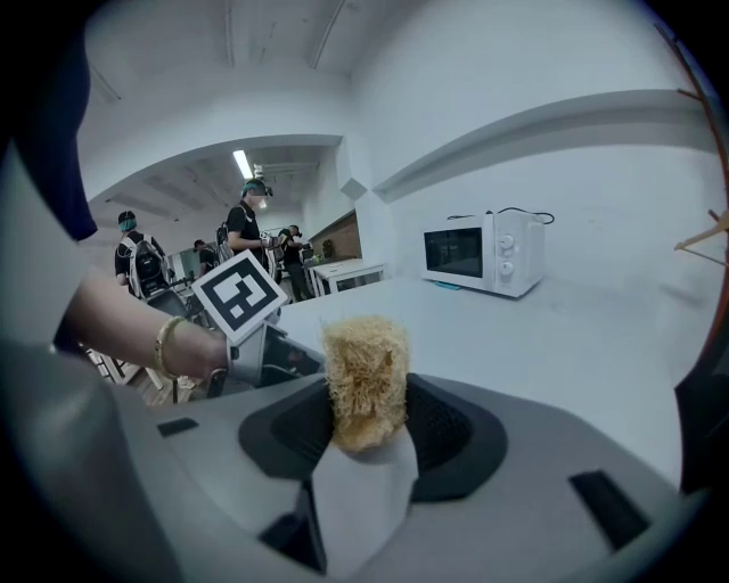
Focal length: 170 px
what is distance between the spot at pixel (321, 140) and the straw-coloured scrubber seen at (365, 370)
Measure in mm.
2170
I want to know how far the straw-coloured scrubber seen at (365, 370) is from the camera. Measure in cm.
9.4
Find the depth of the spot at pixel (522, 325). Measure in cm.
30.2
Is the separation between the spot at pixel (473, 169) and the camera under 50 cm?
no
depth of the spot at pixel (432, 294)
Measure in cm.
58.2
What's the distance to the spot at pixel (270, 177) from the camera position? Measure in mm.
3381
